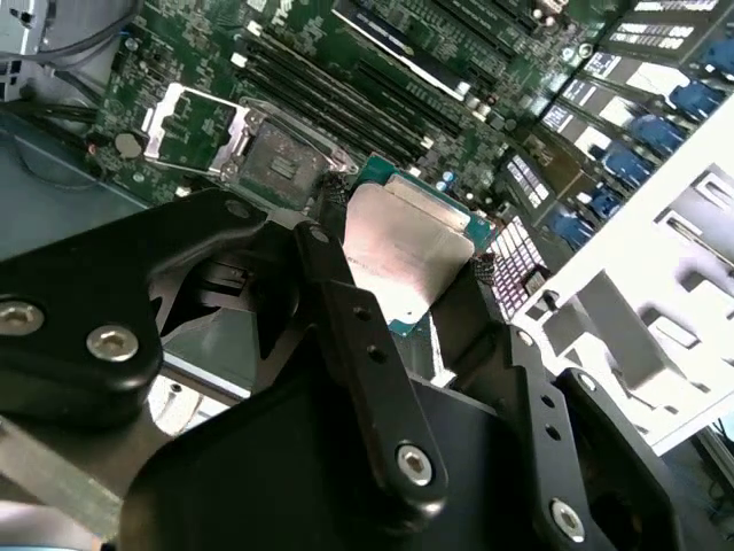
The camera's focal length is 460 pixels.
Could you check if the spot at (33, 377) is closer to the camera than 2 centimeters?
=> Nope.
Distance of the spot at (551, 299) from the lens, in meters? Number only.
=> 0.237
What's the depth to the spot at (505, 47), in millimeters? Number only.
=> 310
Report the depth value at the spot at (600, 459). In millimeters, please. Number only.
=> 96
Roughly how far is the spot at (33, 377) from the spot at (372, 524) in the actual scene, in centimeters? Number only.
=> 4.6
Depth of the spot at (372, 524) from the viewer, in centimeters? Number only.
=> 5.9
